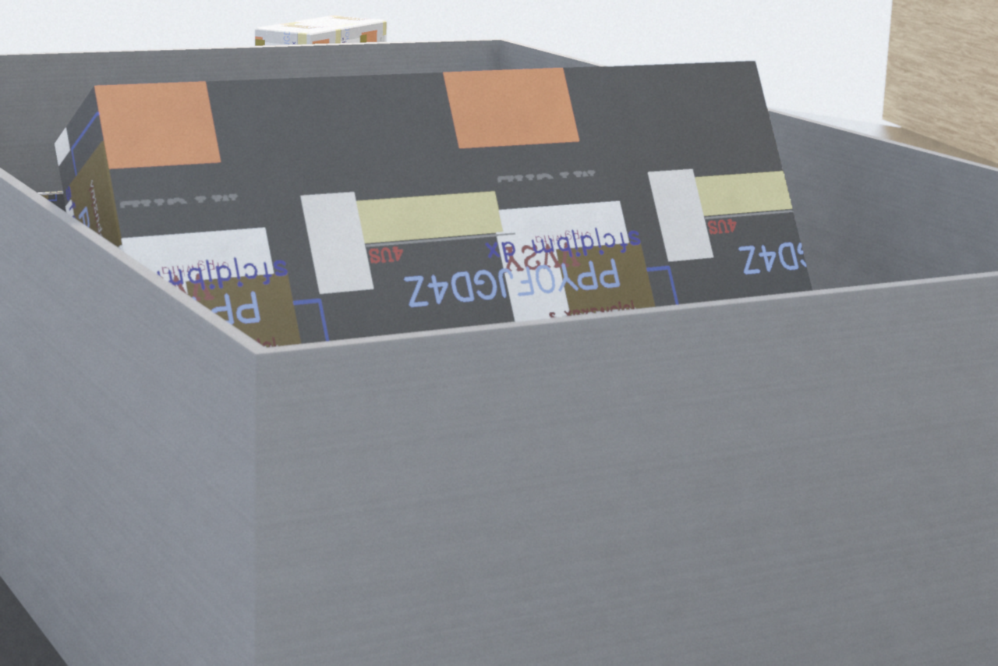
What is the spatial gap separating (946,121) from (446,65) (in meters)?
4.718

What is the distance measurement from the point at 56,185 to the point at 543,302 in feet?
1.345

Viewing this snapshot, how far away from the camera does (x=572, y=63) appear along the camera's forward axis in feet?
3.804

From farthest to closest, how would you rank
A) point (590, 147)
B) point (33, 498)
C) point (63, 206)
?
point (63, 206) → point (590, 147) → point (33, 498)

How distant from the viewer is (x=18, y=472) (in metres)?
0.787

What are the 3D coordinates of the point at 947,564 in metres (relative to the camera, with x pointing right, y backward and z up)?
(0.154, -0.690, -0.079)

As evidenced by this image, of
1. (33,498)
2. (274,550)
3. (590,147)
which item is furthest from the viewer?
(590,147)

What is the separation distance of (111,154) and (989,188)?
370mm

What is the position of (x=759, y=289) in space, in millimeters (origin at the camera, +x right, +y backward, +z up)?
(112, -866, 19)

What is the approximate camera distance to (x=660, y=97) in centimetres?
87.1

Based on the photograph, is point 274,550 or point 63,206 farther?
point 63,206

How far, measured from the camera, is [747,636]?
25.79 inches

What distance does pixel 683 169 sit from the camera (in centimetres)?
86.6

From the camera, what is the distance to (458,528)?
591 millimetres

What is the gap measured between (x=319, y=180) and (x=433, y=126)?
0.058 meters

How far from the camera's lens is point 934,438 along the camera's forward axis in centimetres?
67.3

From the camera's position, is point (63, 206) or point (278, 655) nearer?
point (278, 655)

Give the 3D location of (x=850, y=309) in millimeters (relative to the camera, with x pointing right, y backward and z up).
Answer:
(112, -641, 8)

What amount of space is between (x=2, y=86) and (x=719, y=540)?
1.976 ft

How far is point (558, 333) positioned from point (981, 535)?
0.636ft

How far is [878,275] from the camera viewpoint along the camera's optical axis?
933mm

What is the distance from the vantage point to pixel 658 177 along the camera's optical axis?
2.819 ft
